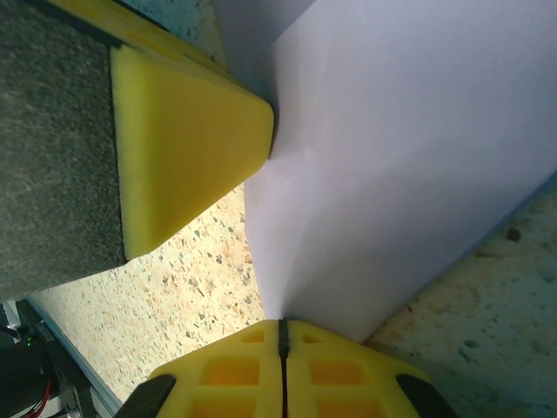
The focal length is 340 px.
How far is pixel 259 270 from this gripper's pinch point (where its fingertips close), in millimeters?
20

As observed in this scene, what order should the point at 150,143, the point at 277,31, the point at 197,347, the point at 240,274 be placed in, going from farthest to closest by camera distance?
the point at 197,347
the point at 240,274
the point at 277,31
the point at 150,143

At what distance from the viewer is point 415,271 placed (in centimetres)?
6.6

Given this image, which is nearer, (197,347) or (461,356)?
(461,356)

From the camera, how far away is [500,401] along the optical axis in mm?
61

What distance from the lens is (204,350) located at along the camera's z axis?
0.072m

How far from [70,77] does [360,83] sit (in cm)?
4.8

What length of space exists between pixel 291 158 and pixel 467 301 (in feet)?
0.151

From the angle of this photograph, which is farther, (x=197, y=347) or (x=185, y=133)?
(x=197, y=347)

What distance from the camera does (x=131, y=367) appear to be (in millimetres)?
197

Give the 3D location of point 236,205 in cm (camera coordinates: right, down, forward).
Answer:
(-1.2, -0.2, 9.7)

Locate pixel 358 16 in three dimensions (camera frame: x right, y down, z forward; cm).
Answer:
(1.4, -3.6, 6.1)

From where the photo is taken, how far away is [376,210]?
0.068m

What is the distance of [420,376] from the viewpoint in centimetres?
6.2

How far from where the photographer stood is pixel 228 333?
0.384ft

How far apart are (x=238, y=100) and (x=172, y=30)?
52 mm

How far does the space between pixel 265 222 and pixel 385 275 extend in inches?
1.34

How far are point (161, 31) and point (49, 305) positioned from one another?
33.7cm

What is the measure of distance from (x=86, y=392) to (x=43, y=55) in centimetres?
32.5

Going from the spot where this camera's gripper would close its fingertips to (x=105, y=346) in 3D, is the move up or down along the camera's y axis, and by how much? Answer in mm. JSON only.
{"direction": "down", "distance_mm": 54}

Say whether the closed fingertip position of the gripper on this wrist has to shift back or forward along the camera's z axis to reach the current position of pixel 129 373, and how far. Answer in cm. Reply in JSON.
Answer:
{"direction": "forward", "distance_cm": 11.0}

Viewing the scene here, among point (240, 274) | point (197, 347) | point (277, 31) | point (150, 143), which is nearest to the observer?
point (150, 143)

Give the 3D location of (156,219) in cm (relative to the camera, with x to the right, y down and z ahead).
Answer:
(-2.1, 0.1, 5.8)

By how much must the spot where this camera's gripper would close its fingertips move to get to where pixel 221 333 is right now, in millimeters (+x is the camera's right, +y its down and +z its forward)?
(-22, 8, 27)

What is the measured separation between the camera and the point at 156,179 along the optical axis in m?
0.055

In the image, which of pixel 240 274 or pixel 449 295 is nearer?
pixel 449 295

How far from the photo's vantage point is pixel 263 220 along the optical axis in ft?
0.297
